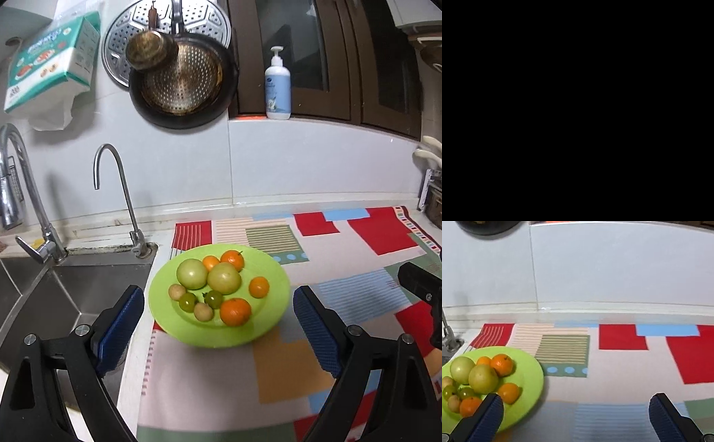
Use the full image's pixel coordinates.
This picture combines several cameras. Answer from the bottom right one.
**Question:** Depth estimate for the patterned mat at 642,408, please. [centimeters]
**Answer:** 29.9 centimeters, roughly.

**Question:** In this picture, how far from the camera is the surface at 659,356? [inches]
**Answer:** I'd say 16.0 inches.

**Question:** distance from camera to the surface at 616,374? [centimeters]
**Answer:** 37.0 centimeters.

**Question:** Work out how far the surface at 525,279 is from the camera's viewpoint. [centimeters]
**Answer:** About 48.7 centimeters.

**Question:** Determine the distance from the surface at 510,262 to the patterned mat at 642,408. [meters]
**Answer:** They're about 0.415 meters apart.

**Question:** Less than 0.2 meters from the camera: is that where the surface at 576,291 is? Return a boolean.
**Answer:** False

